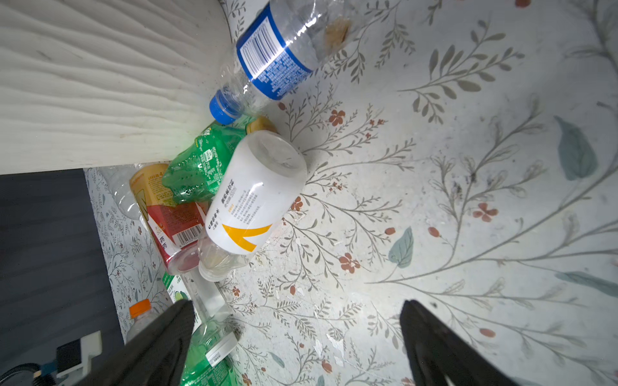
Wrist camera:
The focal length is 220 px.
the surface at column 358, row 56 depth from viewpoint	7.1 inches
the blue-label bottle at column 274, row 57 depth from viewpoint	6.4 inches
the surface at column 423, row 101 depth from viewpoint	6.2 inches
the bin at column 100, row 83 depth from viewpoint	6.5 inches
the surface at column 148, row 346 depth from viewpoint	2.7 inches
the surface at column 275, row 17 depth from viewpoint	5.9 inches
